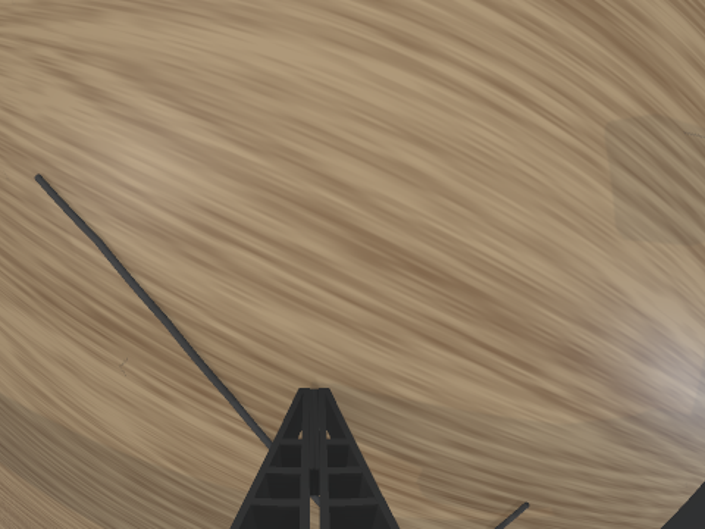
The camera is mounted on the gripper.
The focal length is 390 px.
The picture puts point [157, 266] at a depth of 13 centimeters.
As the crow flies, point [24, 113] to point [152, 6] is 8 centimeters.
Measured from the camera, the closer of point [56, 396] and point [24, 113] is point [24, 113].
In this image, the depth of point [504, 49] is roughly 10 centimeters.
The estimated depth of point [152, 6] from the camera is 10 centimeters.
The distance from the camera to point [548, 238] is 12 centimeters.
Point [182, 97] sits 11 centimeters from the camera.
